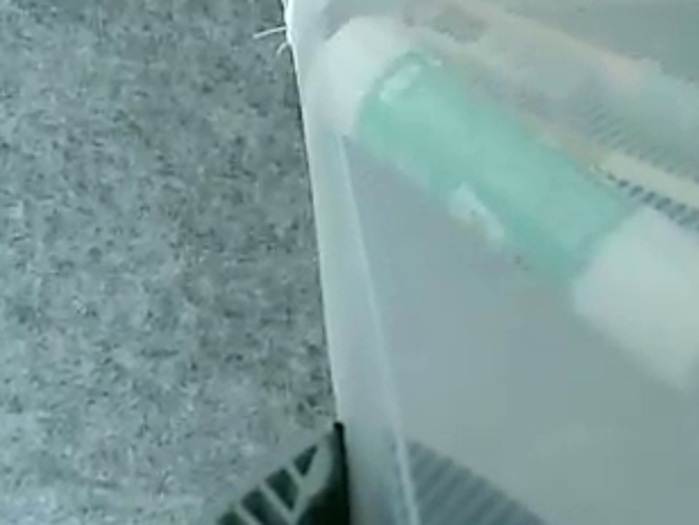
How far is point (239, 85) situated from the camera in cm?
26.1

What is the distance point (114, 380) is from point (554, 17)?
139 millimetres

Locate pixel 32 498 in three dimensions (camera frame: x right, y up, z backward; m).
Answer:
(-0.079, -0.059, -0.263)

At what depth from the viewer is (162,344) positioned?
26.2cm

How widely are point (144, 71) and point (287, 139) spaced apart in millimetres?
38

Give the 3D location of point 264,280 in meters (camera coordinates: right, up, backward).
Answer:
(-0.021, -0.005, -0.262)

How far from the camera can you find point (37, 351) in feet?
0.861

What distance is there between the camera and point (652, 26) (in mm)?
243

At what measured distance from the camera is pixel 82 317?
0.262 meters

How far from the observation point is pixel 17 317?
262 mm

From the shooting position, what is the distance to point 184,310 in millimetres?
262

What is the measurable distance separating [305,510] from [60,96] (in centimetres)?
17.5

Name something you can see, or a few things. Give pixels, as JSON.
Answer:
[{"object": "translucent pouch", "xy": [641, 482]}, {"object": "green-and-white stick", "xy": [527, 207]}]

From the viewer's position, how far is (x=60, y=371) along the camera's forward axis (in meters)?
0.262
